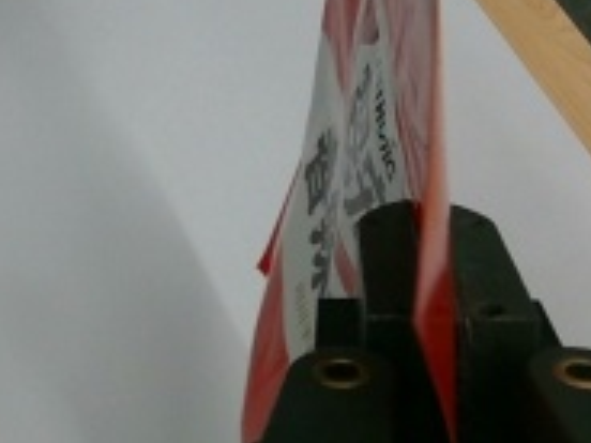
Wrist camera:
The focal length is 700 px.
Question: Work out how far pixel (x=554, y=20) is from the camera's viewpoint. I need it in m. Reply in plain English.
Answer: In this image, the depth of pixel (x=554, y=20) is roughly 0.522 meters.

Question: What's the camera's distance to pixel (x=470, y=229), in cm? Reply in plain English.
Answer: Pixel (x=470, y=229) has a depth from the camera of 10.3 centimeters.

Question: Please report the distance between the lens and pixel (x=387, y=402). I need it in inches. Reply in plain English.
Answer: Pixel (x=387, y=402) is at a depth of 2.6 inches.

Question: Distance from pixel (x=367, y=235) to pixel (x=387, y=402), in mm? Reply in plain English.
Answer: Between pixel (x=387, y=402) and pixel (x=367, y=235), the distance is 34 millimeters.

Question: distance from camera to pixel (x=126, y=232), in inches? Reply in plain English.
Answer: Pixel (x=126, y=232) sits 14.5 inches from the camera.

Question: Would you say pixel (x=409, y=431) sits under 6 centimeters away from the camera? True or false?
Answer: false

